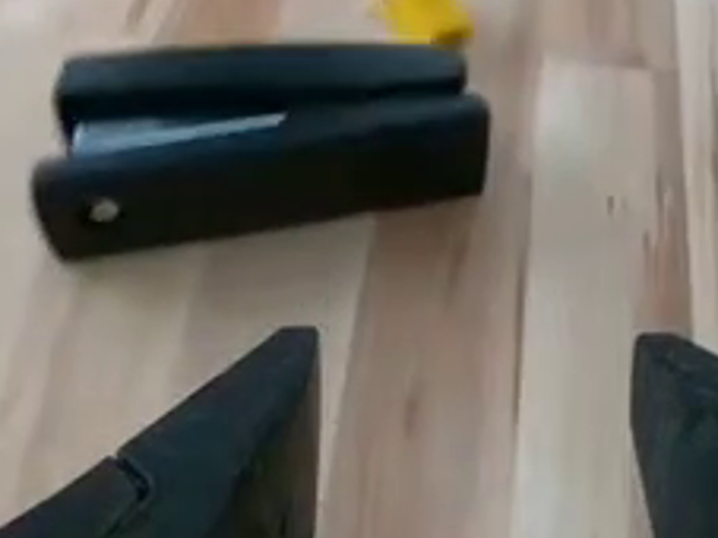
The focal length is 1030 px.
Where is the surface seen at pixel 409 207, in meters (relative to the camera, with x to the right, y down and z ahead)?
(0.015, -0.018, 0.294)

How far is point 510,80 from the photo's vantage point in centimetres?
32.3

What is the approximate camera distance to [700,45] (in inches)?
13.04

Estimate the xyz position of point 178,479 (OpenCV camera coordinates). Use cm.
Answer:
(-1.3, 1.5, 7.3)

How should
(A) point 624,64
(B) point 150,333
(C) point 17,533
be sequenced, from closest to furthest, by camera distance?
(C) point 17,533 → (B) point 150,333 → (A) point 624,64

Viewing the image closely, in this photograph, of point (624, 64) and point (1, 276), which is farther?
point (624, 64)

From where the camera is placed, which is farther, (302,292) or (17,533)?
(302,292)

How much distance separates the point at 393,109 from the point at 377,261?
4.2 centimetres

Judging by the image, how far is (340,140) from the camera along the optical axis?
0.268 metres

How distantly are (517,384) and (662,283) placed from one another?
53mm

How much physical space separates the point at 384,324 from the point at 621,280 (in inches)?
2.62

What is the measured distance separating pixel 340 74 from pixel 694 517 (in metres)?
0.210

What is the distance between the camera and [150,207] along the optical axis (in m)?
0.273

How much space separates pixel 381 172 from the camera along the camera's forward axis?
0.279 meters

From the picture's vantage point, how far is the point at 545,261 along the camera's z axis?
11.13 inches

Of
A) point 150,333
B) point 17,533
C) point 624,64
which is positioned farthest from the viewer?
point 624,64

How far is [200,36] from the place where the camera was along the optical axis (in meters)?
0.337

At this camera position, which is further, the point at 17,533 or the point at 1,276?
the point at 1,276

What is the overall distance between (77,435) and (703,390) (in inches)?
7.70

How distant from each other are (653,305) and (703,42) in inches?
4.27

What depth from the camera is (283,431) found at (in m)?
0.083

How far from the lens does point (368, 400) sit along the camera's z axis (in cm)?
25.9

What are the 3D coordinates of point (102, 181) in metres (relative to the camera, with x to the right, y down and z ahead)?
(-0.066, -0.023, 0.265)
